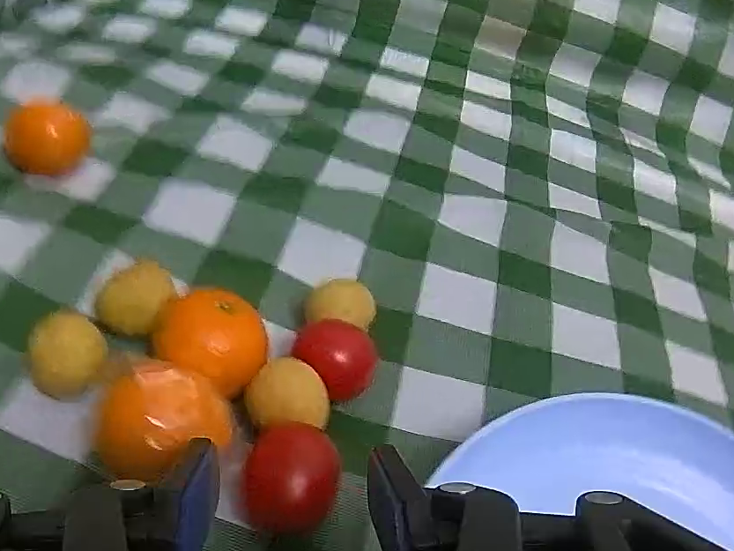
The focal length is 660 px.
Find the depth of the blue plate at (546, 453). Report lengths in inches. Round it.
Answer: Maybe 8 inches.
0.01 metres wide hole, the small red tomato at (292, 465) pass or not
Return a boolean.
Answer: false
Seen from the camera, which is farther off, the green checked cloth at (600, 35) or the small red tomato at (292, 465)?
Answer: I think the green checked cloth.
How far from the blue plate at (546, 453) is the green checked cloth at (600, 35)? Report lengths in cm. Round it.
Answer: roughly 39 centimetres
